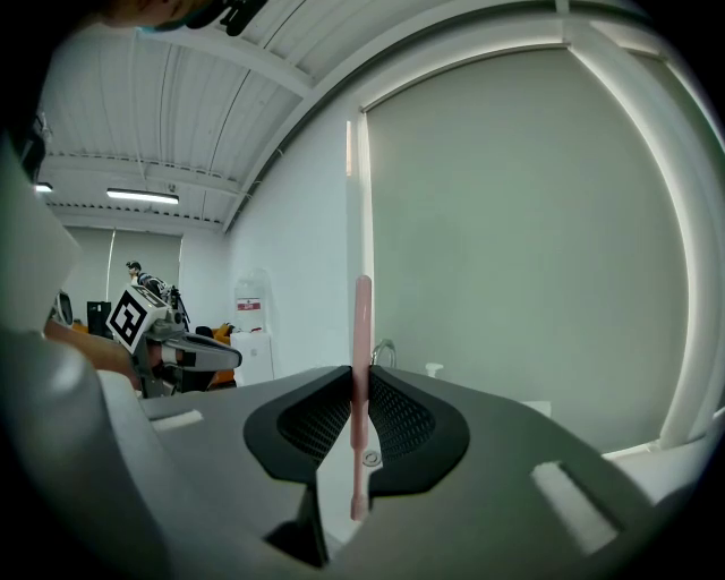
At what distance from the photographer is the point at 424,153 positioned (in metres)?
0.694

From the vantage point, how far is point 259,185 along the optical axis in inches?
75.24

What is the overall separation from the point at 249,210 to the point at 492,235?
2.830 meters

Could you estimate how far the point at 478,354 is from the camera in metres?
0.547

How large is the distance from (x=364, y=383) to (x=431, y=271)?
65.1 cm

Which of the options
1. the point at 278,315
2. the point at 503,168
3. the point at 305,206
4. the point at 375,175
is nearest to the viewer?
the point at 503,168

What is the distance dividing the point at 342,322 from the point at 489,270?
64.5 centimetres

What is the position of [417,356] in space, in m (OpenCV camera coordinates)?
(0.232, 0.307, 0.699)

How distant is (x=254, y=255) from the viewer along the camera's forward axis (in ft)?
5.707

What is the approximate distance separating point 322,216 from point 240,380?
1.489 m

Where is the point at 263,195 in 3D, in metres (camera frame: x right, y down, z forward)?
(-1.204, -1.084, 1.733)

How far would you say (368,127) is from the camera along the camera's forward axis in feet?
3.068

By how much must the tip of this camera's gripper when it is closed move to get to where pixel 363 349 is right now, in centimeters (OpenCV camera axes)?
(0.6, -0.8, 1.0)

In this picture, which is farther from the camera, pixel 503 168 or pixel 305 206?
pixel 305 206

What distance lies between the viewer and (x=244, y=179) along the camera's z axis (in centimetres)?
200.9

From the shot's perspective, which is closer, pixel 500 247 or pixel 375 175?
pixel 500 247

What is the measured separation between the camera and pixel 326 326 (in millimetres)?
848

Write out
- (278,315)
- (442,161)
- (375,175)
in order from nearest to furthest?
(442,161)
(375,175)
(278,315)

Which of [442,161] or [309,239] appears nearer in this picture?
[442,161]

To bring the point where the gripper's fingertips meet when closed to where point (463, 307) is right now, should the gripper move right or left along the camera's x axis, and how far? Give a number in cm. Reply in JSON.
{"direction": "right", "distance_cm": 38.5}

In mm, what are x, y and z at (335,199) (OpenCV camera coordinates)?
(-150, -455, 842)

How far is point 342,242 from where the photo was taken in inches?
31.26

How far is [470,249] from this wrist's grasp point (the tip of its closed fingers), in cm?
65.9

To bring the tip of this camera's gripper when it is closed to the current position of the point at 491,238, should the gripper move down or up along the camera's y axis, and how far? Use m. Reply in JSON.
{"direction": "up", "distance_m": 0.229}

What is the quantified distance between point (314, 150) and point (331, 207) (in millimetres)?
642

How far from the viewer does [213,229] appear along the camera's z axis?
3189 mm

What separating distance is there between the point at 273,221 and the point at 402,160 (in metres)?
1.215
